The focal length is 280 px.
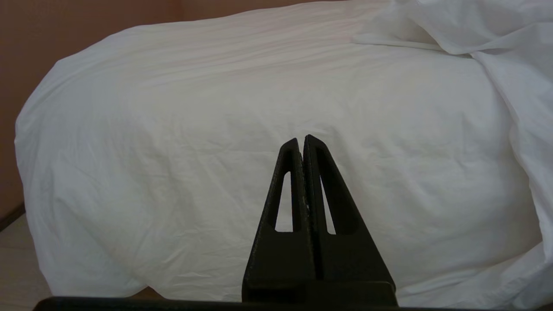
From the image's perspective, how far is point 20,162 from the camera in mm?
607

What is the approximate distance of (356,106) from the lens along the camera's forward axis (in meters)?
0.44

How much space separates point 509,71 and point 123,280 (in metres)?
0.74

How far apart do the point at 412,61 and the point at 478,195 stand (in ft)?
0.86

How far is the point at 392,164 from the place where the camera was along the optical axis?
0.40 metres

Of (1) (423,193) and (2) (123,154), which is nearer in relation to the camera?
(1) (423,193)

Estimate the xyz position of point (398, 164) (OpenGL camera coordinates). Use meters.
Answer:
(0.169, -0.011, -0.393)

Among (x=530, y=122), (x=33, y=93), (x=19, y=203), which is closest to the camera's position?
(x=530, y=122)

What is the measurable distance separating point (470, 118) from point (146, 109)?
0.52 m

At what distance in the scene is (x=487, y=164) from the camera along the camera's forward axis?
35.9 cm

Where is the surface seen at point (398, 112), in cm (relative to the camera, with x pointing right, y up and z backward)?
(17.8, 6.6, -41.7)

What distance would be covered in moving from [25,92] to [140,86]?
46.24 inches

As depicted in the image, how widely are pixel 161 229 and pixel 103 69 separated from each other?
1.334 ft

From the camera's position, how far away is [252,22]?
109.4 centimetres

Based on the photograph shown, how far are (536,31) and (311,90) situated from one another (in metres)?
0.36

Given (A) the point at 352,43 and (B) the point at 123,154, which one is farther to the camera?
(A) the point at 352,43

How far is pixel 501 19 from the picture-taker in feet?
1.57

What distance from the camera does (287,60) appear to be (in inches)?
24.93

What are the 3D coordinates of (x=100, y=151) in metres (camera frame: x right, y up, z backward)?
(-0.323, 0.009, -0.495)

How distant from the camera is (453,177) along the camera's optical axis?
14.44 inches

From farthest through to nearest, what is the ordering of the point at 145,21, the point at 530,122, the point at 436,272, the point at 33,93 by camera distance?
the point at 145,21
the point at 33,93
the point at 436,272
the point at 530,122

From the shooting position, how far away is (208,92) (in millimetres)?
512

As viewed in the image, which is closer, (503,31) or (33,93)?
(503,31)
